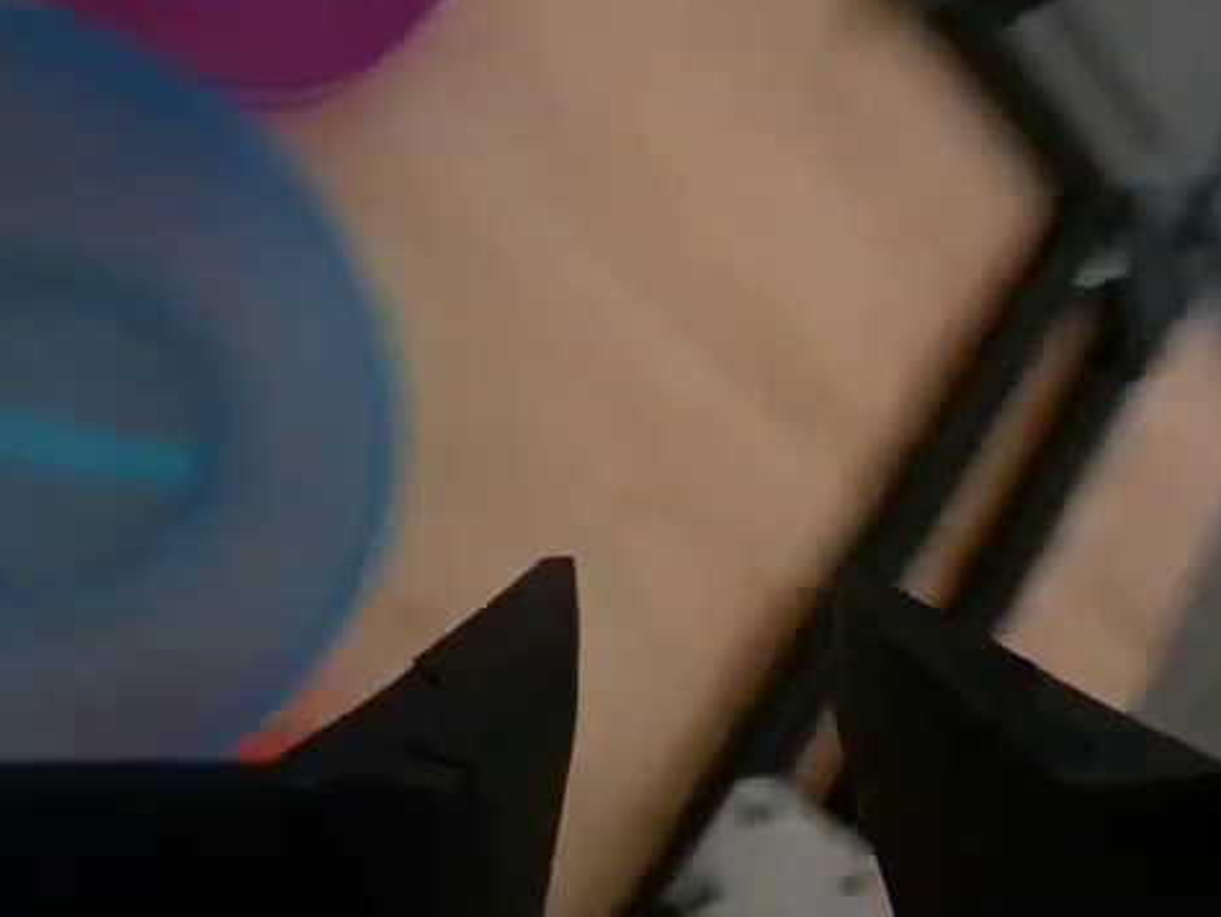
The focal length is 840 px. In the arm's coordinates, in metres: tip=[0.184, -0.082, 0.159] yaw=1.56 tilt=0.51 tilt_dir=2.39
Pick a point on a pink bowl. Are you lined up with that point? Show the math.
Pink bowl: pixel (269, 42)
Going straight down, the gripper lands at: (459, 518)
Error right in the image: about -0.059 m
Error up in the image: about 0.142 m
Image right, in the arm's axes = (cos(yaw), sin(yaw)) = (cos(1.56), sin(1.56)) = (0.011, 1.000)
Image up, in the arm's axes = (-sin(yaw), cos(yaw)) = (-1.000, 0.011)
Move = error right * image right + error up * image up = -0.059 * (0.011, 1.000) + 0.142 * (-1.000, 0.011) = (-0.143, -0.057) m
New position = tip + move = (0.184, -0.082) + (-0.143, -0.057) = (0.041, -0.139) m
Distance to move = sqrt((-0.143)^2 + (-0.057)^2) = 0.154 m
Lined up (within 0.02 m)? 0.154 >= 0.02, so no
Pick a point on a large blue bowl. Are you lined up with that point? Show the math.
Large blue bowl: pixel (91, 410)
Going straight down, the gripper lands at: (459, 518)
Error right in the image: about -0.103 m
Error up in the image: about 0.033 m
Image right, in the arm's axes = (cos(yaw), sin(yaw)) = (cos(1.56), sin(1.56)) = (0.011, 1.000)
Image up, in the arm's axes = (-sin(yaw), cos(yaw)) = (-1.000, 0.011)
Move = error right * image right + error up * image up = -0.103 * (0.011, 1.000) + 0.033 * (-1.000, 0.011) = (-0.034, -0.103) m
New position = tip + move = (0.184, -0.082) + (-0.034, -0.103) = (0.150, -0.185) m
Distance to move = sqrt((-0.034)^2 + (-0.103)^2) = 0.108 m
Lined up (within 0.02 m)? 0.108 >= 0.02, so no
